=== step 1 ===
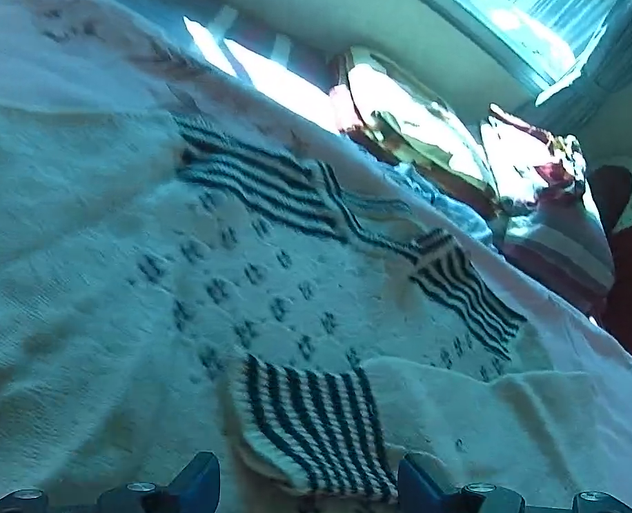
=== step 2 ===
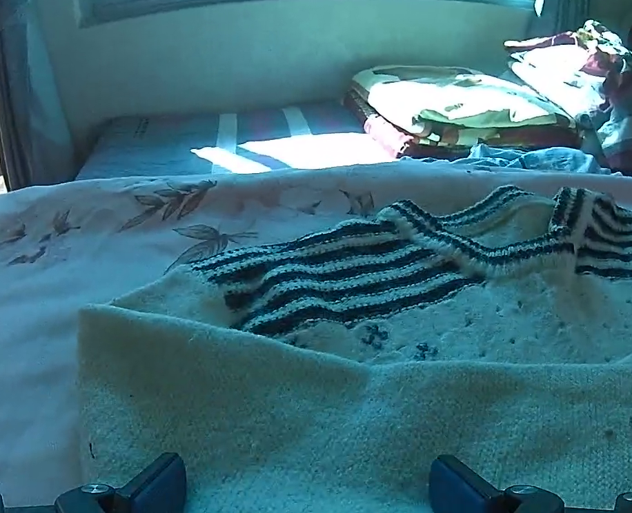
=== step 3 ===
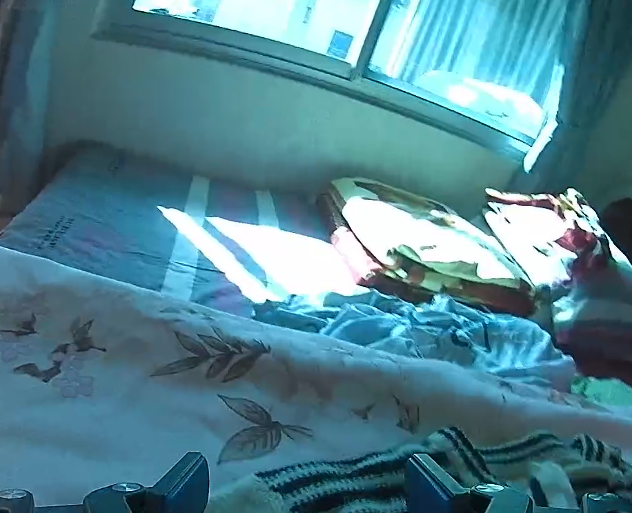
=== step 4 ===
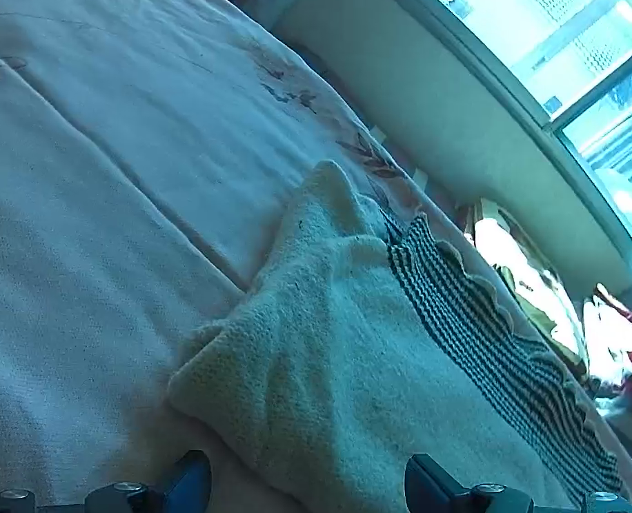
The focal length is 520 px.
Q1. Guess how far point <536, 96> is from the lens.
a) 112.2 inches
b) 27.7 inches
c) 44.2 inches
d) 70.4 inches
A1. d) 70.4 inches

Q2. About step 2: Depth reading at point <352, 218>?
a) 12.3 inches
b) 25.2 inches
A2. a) 12.3 inches

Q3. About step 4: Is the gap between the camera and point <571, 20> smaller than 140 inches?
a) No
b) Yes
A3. b) Yes

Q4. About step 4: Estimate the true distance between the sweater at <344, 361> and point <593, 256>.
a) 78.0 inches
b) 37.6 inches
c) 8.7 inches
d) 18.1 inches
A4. a) 78.0 inches

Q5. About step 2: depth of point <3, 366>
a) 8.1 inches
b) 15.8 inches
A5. a) 8.1 inches

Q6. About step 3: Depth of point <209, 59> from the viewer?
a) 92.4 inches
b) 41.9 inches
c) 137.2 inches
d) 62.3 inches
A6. d) 62.3 inches

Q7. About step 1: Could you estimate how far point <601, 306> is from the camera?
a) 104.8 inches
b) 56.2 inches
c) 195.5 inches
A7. b) 56.2 inches

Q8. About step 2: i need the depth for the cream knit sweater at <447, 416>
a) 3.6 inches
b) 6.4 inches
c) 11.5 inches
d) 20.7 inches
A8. b) 6.4 inches

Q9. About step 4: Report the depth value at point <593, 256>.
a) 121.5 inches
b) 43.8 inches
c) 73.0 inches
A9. c) 73.0 inches

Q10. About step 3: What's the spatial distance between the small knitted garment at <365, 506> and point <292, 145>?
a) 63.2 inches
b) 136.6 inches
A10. a) 63.2 inches

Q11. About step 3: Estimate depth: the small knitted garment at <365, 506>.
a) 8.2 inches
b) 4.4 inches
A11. a) 8.2 inches

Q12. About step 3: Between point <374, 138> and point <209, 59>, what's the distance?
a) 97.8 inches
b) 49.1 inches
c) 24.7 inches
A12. c) 24.7 inches

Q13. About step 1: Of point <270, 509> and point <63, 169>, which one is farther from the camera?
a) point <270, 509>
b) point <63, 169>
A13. b) point <63, 169>

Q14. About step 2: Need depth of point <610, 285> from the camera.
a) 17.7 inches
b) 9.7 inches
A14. b) 9.7 inches

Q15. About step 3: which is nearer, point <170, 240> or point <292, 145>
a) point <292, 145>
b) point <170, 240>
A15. b) point <170, 240>

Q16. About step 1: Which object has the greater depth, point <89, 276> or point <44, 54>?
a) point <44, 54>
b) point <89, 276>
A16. a) point <44, 54>

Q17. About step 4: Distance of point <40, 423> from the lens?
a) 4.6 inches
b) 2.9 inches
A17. a) 4.6 inches

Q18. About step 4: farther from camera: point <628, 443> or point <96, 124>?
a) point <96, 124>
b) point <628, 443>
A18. b) point <628, 443>

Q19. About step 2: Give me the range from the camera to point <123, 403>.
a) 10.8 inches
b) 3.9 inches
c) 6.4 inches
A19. c) 6.4 inches

